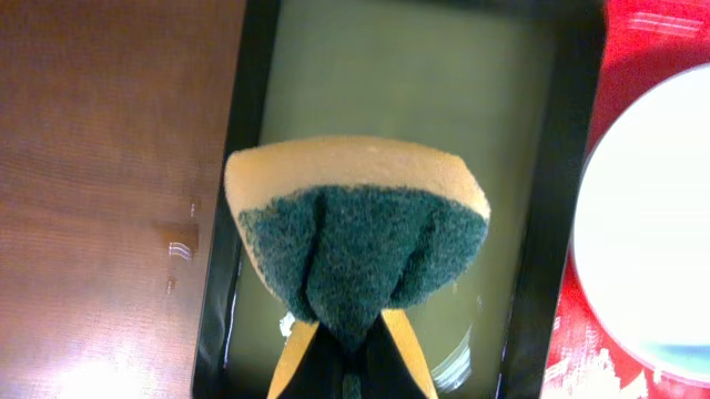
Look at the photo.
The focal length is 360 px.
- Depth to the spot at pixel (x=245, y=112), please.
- 202 millimeters
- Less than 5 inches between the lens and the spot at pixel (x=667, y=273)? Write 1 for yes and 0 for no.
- 0
